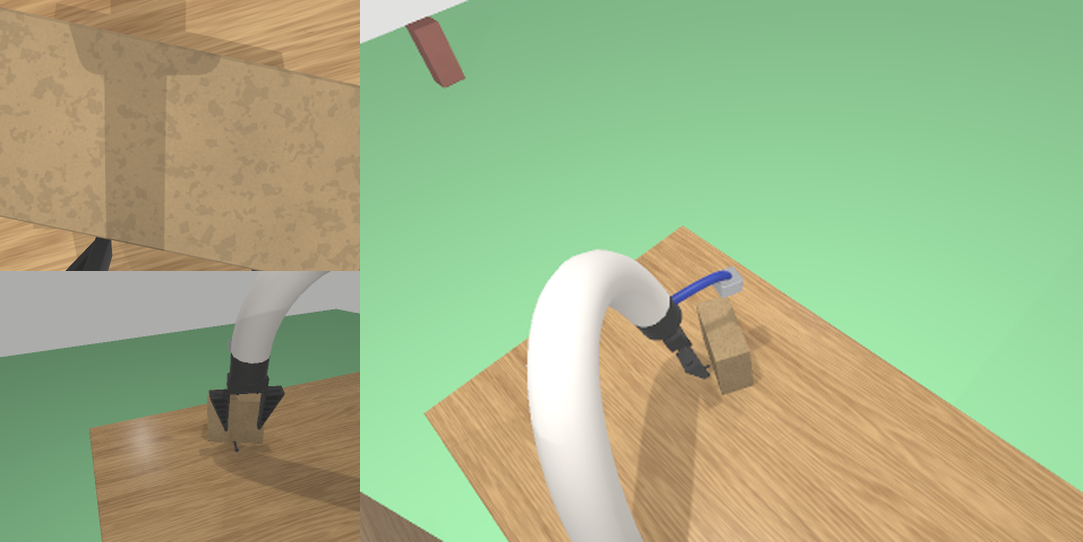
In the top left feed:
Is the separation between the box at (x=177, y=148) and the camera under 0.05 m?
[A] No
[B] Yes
[A]
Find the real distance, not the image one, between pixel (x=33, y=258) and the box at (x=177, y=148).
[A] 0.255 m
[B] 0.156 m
[B]
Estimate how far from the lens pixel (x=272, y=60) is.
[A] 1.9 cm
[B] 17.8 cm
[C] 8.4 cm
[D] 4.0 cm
[B]
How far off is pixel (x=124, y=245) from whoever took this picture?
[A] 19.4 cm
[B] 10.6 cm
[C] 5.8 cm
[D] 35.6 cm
[A]
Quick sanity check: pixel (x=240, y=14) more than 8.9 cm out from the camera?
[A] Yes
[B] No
[A]
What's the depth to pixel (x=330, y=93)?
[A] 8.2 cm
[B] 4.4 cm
[A]
